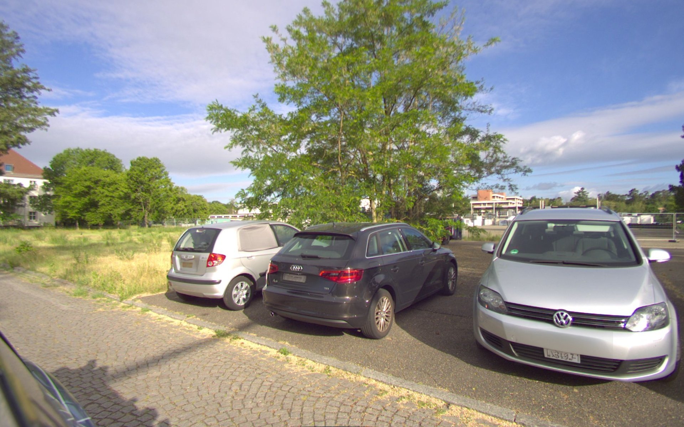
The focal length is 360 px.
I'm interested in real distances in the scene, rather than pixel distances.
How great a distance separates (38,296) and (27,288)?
4.92 ft

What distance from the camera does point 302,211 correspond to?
393 inches

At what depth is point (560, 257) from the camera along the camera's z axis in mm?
3863

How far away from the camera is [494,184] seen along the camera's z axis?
13486mm

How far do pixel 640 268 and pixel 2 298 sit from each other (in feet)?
33.7

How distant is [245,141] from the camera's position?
36.9ft

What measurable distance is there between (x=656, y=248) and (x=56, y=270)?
13.0 m

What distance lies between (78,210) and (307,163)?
67.9m

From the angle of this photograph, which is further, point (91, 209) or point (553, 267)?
point (91, 209)

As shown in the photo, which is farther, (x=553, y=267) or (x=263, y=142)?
(x=263, y=142)

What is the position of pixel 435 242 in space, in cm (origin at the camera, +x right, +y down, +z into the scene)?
(170, 50, 612)

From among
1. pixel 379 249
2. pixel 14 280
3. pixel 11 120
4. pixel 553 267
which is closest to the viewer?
pixel 553 267

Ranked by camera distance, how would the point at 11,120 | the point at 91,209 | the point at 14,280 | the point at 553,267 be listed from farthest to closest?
the point at 91,209
the point at 11,120
the point at 14,280
the point at 553,267

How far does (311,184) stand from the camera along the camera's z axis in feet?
31.0

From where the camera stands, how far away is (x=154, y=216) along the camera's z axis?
5518 centimetres

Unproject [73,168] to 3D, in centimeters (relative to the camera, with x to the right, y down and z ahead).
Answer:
(-5519, -897, 7444)

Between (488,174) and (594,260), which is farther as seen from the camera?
(488,174)

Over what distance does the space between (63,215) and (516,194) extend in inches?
2842

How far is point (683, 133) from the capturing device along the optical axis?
118 ft

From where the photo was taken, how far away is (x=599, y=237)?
15.6 feet

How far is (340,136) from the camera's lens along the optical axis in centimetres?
1089

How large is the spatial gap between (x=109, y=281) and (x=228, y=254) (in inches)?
174

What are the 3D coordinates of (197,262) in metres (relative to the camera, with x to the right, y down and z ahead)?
(-2.31, 0.81, 5.92)
